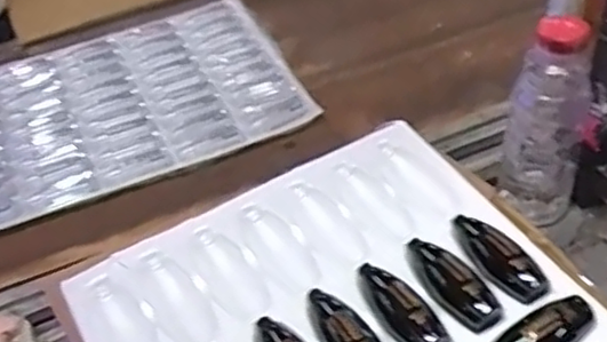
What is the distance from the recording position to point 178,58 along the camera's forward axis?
3.474 feet

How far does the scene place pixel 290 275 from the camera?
64.7 cm

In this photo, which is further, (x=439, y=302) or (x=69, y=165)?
(x=69, y=165)

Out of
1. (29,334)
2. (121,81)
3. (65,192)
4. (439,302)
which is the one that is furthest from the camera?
(121,81)

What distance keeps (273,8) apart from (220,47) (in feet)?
0.437

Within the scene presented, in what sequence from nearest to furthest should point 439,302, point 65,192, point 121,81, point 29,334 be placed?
1. point 439,302
2. point 29,334
3. point 65,192
4. point 121,81

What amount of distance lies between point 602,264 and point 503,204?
0.347ft

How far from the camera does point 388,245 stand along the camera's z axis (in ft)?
2.195

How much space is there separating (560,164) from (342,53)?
0.457 metres

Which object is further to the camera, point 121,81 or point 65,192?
point 121,81

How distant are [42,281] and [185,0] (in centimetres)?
56.6

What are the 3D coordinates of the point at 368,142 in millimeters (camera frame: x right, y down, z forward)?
(67, -29, 770)

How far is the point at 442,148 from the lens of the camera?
2.836ft

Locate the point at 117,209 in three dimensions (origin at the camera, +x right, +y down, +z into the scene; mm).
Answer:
(-216, 45, 865)

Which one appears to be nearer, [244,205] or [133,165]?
[244,205]

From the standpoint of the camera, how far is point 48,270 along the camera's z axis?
795 mm

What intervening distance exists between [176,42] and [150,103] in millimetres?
139

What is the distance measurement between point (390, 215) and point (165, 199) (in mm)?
305

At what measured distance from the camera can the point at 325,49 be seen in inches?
41.90

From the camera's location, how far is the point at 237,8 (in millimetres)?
1145

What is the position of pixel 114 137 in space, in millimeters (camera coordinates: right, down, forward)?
(-236, -41, 937)

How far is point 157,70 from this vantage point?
3.427ft

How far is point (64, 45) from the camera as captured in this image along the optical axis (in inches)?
45.10
